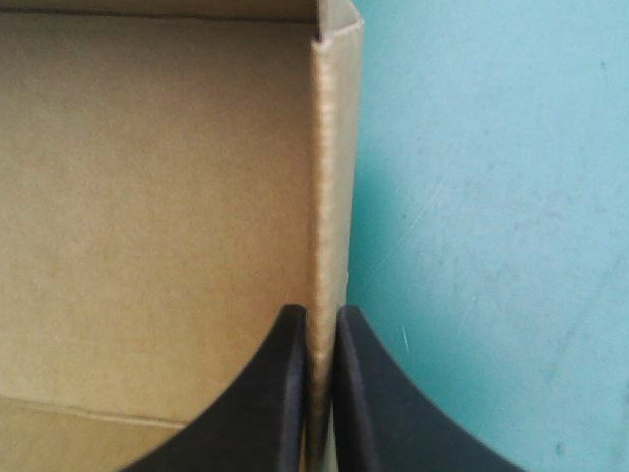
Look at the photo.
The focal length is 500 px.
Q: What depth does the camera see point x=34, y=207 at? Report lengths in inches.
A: 7.9 inches
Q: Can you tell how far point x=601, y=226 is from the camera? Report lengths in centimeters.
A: 21.3 centimeters
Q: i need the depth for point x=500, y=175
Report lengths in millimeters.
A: 222 millimeters
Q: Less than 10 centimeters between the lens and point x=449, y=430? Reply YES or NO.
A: YES
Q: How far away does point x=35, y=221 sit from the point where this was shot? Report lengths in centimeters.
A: 20.3 centimeters
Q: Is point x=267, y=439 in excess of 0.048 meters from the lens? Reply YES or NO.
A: YES
